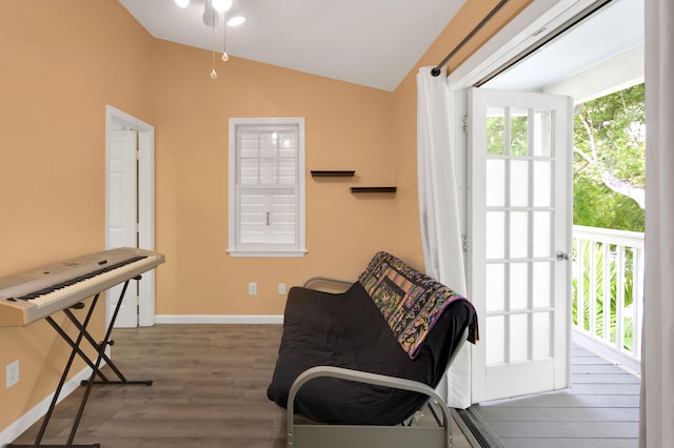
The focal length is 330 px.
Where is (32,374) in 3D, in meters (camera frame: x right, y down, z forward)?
(-1.78, 0.88, 1.92)

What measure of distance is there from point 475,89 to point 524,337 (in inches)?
63.3

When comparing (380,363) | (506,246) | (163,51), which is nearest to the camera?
(380,363)

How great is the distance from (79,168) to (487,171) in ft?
8.95

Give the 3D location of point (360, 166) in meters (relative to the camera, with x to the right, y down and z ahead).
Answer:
(0.25, -0.59, 3.41)

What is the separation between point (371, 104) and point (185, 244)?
7.86 feet

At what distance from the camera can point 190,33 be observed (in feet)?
9.98

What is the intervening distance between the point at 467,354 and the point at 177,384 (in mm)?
1946

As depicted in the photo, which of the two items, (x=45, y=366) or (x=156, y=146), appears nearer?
(x=45, y=366)

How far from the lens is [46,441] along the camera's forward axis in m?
1.75

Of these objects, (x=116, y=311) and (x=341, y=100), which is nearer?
(x=116, y=311)

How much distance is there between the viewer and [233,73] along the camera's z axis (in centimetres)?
336

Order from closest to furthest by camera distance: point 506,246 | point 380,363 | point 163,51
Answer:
point 380,363, point 506,246, point 163,51

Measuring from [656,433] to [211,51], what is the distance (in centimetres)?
398

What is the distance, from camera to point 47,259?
2.01 m

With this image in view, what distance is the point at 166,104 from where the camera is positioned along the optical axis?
132 inches

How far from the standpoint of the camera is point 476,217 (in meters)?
2.04

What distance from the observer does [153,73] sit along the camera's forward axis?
332 centimetres

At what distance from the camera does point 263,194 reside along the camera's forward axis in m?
3.47

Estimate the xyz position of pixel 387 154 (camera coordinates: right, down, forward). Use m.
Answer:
(0.52, -0.73, 3.41)

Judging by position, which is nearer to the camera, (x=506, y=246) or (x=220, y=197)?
(x=506, y=246)

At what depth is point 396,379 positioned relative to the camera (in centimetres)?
143

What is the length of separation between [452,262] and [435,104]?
0.97 meters
